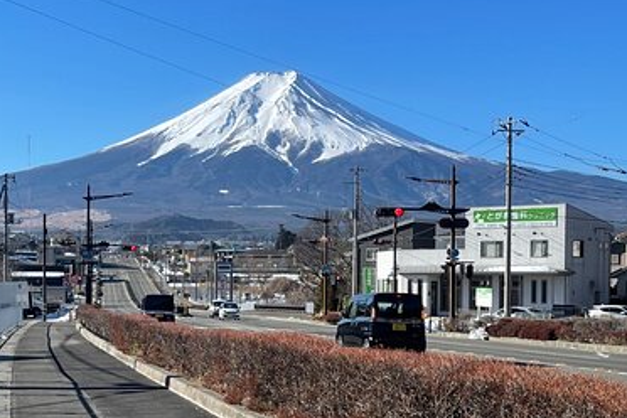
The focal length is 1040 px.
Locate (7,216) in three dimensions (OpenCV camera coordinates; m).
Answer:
(-22.73, 0.53, 75.96)

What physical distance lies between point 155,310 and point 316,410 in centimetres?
4291

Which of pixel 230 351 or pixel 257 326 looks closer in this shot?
pixel 230 351

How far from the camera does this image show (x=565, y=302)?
76.6m

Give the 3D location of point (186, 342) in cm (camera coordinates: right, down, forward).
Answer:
(-256, 270, 2073)

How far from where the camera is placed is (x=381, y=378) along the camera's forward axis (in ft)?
32.6

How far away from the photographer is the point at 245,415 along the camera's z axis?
534 inches

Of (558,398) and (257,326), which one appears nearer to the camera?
(558,398)

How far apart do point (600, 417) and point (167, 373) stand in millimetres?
14904

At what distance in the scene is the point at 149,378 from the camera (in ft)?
72.5

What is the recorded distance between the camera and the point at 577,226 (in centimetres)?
7631

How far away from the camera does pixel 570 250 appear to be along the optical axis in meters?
75.7

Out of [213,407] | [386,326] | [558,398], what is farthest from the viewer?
[386,326]

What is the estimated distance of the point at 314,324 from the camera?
64.5 m

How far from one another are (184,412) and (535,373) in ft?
27.2

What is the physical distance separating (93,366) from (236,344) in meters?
12.1

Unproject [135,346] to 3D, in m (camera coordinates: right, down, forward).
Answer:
(-4.80, 3.71, 27.76)

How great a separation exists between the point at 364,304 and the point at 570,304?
50.4m

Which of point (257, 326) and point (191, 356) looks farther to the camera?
point (257, 326)

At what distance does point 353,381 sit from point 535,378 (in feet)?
9.00

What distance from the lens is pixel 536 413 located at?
24.4 ft

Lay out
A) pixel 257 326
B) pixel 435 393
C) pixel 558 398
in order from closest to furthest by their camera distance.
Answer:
pixel 558 398 < pixel 435 393 < pixel 257 326

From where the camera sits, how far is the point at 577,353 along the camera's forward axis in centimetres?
3680
